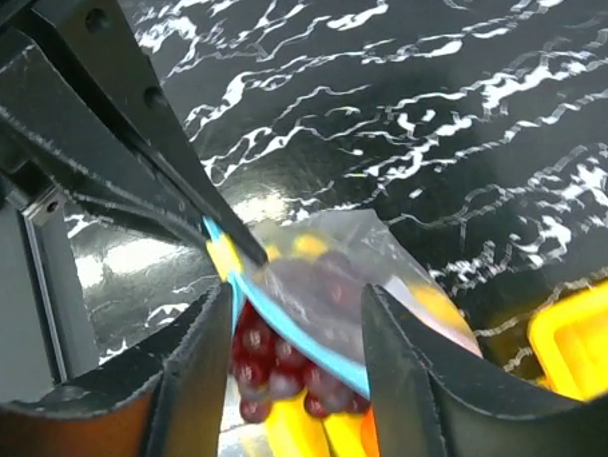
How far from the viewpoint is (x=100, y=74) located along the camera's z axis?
166 mm

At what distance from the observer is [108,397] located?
0.230 feet

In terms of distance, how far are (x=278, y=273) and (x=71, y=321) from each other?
288 mm

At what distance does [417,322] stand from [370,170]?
336 mm

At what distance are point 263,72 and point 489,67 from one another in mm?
195

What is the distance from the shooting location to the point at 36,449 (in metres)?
0.045

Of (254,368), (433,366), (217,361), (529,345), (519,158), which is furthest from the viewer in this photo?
(519,158)

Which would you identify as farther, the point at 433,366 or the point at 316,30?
the point at 316,30

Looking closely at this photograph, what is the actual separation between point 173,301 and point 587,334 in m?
0.326

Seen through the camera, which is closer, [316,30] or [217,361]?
[217,361]

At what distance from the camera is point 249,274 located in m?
0.197

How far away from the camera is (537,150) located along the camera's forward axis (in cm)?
43.0

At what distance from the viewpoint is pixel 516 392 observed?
0.072m

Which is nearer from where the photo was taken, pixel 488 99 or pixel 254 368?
pixel 254 368

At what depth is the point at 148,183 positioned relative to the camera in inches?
7.37

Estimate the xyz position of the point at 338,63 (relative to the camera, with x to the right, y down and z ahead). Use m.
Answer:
(0.030, -0.145, 0.458)

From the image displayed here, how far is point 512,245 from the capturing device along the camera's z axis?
0.417 m

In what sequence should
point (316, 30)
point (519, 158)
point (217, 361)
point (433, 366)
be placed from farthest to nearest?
point (316, 30)
point (519, 158)
point (217, 361)
point (433, 366)

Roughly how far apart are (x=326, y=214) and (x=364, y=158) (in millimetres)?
58

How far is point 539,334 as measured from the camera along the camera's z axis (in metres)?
0.344

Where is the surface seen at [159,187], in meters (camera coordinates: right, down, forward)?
(-0.052, -0.015, 0.189)

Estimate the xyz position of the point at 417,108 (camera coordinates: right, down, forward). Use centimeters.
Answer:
(9.7, -10.2, 44.5)

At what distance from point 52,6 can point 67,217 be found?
1.084ft
